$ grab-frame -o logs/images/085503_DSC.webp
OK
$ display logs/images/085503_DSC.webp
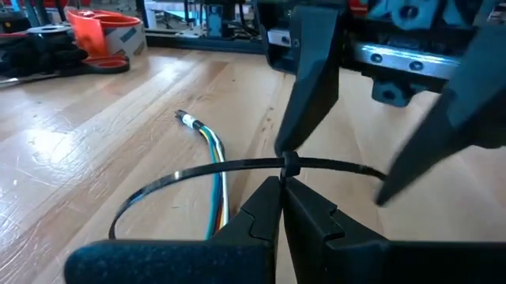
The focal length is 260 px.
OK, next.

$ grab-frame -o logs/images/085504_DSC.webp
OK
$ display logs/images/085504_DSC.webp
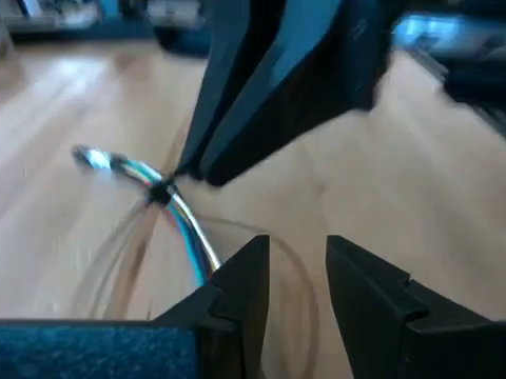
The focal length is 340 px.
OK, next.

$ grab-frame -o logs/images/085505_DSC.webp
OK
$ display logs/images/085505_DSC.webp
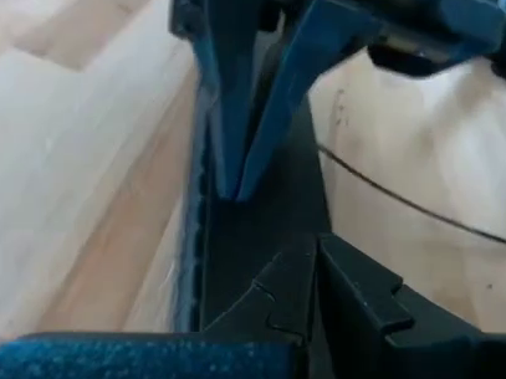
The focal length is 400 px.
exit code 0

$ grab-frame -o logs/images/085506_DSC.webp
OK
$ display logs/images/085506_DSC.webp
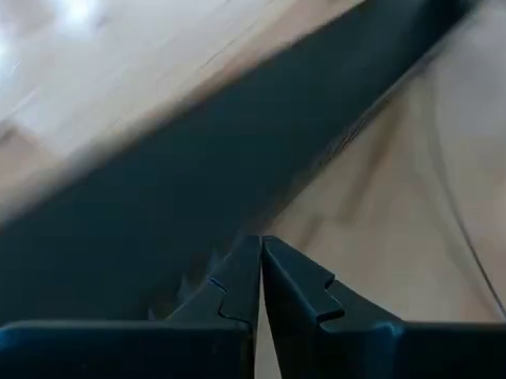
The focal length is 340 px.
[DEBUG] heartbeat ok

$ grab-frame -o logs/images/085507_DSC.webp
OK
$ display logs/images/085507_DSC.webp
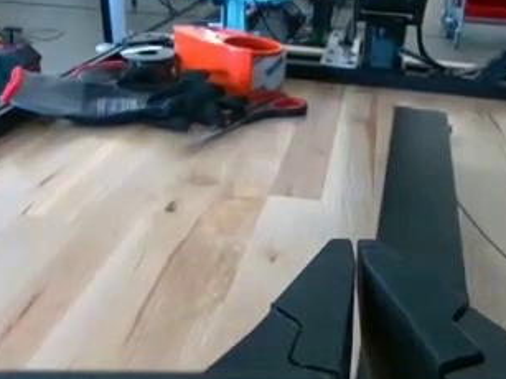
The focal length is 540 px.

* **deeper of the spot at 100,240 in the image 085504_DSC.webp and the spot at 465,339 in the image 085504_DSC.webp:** the spot at 100,240 in the image 085504_DSC.webp
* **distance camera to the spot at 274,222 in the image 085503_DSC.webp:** 6.6 centimeters
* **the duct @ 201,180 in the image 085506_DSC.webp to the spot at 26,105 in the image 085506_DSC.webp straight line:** 10.6 centimeters
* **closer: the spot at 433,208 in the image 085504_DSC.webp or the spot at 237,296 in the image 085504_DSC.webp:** the spot at 237,296 in the image 085504_DSC.webp
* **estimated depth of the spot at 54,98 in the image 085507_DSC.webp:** 59.3 centimeters
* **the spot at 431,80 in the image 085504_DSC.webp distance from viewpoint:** 34.0 centimeters
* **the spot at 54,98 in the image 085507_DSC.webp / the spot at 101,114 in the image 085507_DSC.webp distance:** 5.6 centimeters
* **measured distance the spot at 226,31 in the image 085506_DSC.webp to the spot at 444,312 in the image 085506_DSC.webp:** 23.5 centimeters
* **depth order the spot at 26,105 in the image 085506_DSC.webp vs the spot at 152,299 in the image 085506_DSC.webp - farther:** the spot at 26,105 in the image 085506_DSC.webp
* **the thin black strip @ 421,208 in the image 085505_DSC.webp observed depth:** 27.1 centimeters
